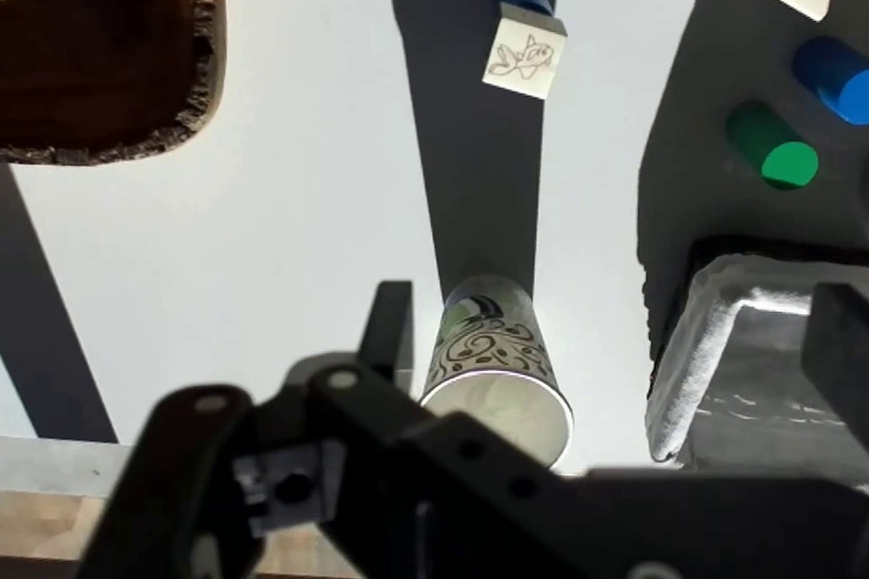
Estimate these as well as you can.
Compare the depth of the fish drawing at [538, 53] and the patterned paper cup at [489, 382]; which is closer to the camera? the fish drawing
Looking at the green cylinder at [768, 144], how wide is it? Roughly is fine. 3 centimeters
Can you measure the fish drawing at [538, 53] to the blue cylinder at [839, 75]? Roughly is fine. 16 centimeters
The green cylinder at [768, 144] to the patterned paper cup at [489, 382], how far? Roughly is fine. 19 centimeters
